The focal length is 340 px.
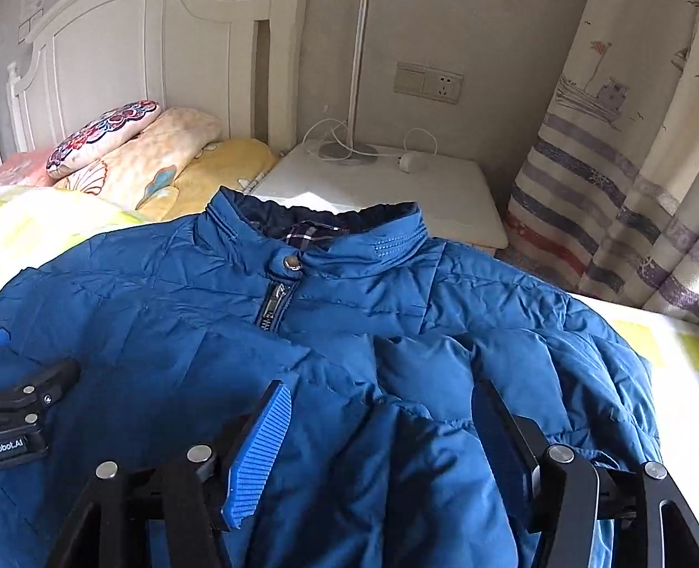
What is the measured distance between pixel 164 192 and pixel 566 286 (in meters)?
0.90

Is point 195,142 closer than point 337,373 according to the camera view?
No

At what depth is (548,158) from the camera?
1.801ft

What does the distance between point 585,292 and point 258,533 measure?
0.60 metres

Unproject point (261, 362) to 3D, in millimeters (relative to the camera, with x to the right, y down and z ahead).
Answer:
(-38, 33, 140)

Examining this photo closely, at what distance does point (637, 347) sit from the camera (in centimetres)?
21.9

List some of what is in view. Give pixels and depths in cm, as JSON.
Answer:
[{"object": "white bedside table", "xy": [380, 185], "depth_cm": 69.1}]

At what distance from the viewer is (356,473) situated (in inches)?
4.06

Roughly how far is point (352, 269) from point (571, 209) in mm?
554

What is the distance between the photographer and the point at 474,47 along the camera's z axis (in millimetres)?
650

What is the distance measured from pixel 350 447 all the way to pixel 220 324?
0.09m

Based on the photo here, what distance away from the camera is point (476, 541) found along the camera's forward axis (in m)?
0.08

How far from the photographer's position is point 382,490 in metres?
0.10

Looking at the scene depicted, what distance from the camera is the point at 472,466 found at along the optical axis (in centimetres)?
10.1

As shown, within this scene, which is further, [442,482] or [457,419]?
[457,419]

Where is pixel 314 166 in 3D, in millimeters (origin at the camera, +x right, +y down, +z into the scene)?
(-83, -270, 749)

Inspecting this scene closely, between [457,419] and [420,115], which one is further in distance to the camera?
[420,115]

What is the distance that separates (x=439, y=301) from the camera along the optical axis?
20.9cm
